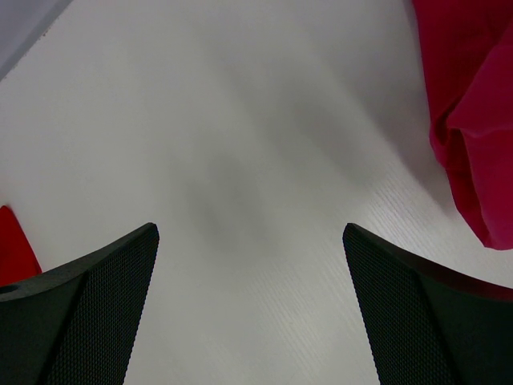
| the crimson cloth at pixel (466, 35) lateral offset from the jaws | 16.4 centimeters to the right |
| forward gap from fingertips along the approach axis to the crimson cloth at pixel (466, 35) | 16.3 centimeters |
